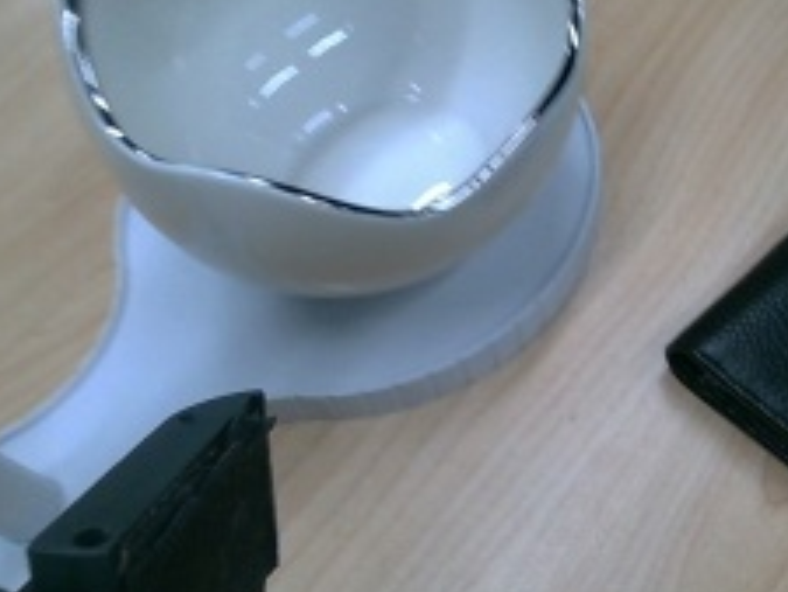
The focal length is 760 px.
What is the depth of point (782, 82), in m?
0.28
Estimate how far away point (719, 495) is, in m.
0.21
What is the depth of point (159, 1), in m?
0.20
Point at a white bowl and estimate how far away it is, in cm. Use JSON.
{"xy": [334, 110], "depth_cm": 26.3}
